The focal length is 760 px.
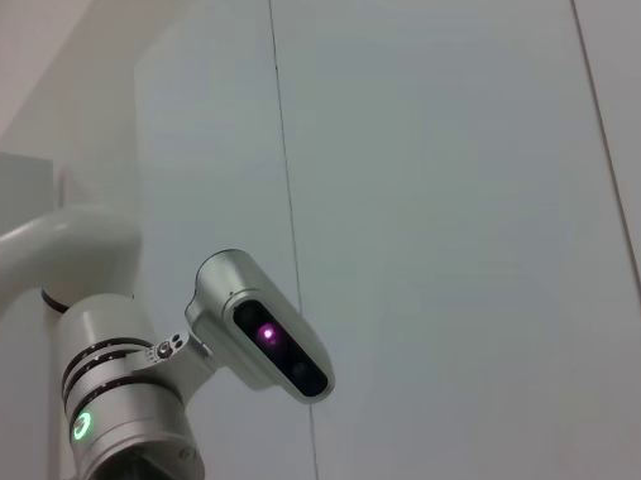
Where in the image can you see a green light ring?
[80, 427]

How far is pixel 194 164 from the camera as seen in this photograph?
2.892ft

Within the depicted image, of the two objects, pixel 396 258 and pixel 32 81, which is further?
pixel 32 81

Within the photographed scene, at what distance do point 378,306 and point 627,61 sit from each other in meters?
0.266

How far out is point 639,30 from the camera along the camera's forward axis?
0.486 m

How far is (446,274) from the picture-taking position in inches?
22.91

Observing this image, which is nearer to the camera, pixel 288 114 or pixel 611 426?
pixel 611 426

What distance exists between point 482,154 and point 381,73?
0.139 m

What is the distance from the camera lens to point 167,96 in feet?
3.092

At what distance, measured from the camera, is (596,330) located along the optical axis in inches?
19.19

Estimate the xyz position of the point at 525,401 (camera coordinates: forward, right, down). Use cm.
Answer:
(52.0, 13.9, 10.9)

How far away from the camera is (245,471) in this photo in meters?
0.755

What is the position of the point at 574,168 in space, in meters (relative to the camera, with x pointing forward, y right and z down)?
(0.510, 0.169, -0.047)

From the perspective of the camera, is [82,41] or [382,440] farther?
[82,41]

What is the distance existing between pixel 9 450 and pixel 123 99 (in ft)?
1.793

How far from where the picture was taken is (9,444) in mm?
1142

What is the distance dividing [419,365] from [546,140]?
7.71 inches

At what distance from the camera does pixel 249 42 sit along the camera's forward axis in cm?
81.6
